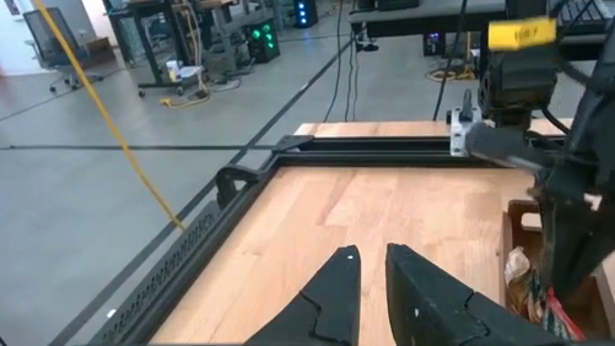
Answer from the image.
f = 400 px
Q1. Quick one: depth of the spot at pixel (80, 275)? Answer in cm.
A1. about 192.6 centimetres

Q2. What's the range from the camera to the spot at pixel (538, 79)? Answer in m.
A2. about 0.497 metres

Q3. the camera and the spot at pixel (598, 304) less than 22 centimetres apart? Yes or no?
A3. no

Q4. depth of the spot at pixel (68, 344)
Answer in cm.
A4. about 155.1 centimetres

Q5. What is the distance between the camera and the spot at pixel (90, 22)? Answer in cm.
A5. about 562.0 centimetres

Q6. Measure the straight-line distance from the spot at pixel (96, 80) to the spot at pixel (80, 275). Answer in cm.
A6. about 428.3 centimetres

